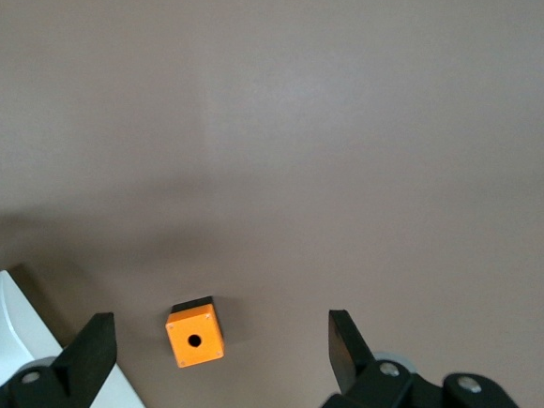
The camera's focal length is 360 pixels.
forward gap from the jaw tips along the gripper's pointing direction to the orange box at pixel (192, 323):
14.8 inches
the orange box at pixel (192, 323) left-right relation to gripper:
Left
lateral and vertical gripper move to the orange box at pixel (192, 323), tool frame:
Left 2.7 inches / down 7.9 inches
